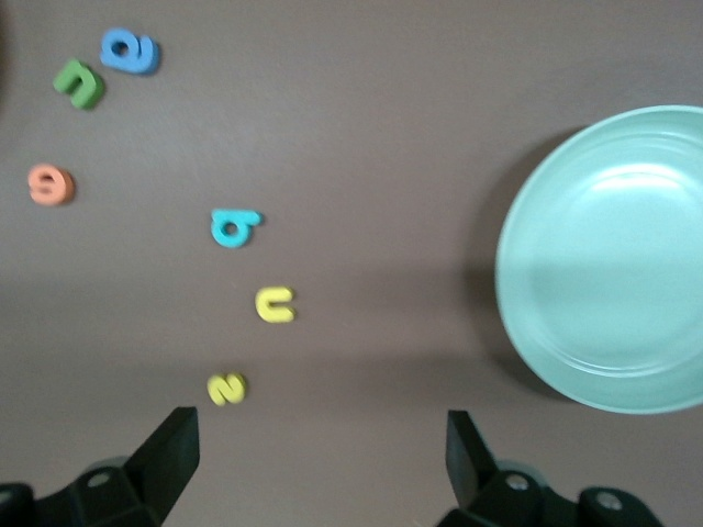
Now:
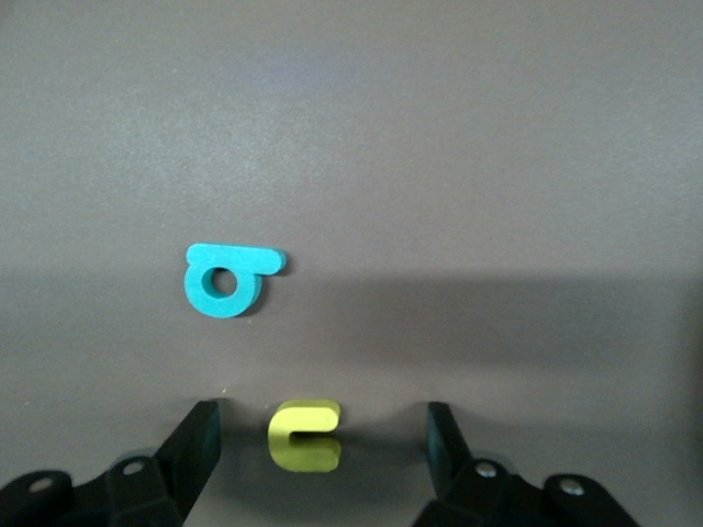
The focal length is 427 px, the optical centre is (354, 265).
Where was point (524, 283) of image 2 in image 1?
[380, 225]
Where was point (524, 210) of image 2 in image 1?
[378, 188]
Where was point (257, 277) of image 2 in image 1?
[249, 227]
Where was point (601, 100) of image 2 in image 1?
[413, 133]
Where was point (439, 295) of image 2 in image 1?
[339, 232]
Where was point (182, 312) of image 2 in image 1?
[211, 245]
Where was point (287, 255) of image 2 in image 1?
[262, 214]
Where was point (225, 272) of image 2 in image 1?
[232, 224]
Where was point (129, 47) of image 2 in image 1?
[176, 111]
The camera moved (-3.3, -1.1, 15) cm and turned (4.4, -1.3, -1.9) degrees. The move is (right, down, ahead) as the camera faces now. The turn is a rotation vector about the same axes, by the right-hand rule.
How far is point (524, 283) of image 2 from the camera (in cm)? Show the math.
In image 1: (380, 225)
Lens distortion: small
Corrected for the turn = (380, 225) rotated by (-4.4, 1.3, 1.9) degrees = (390, 259)
Shift in x = 390 − 524 = -134 px
Pixels from centre = 390 − 354 = 36 px
Depth = (focal length × move right − pixels from centre × move ahead) ÷ shift = (427 × (-3.3) − 36 × 15) ÷ (-134) = (-1409.1 − 540) ÷ (-134) = -1949.1 ÷ (-134) = 14.5 cm
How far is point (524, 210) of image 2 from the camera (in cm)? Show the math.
In image 1: (378, 188)
Lens distortion: small
Corrected for the turn = (378, 188) rotated by (-4.4, 1.3, 1.9) degrees = (389, 222)
Shift in x = 389 − 524 = -135 px
Pixels from centre = 389 − 354 = 35 px
Depth = (focal length × move right − pixels from centre × move ahead) ÷ shift = (427 × (-3.3) − 35 × 15) ÷ (-135) = (-1409.1 − 525) ÷ (-135) = -1934.1 ÷ (-135) = 14.3 cm
